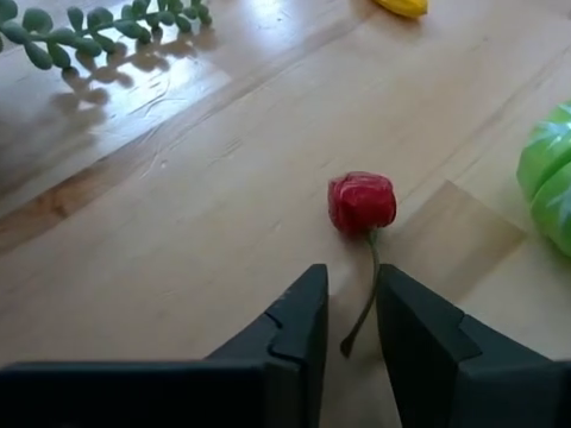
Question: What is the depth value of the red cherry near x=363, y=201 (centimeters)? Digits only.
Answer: 10.8

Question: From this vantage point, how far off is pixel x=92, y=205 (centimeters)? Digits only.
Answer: 13.8

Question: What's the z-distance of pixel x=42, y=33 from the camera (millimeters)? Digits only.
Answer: 159

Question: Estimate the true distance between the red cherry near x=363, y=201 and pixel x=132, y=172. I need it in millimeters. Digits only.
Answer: 85

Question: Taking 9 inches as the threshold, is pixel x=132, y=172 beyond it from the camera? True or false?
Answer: false

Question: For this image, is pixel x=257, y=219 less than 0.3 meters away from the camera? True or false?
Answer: true

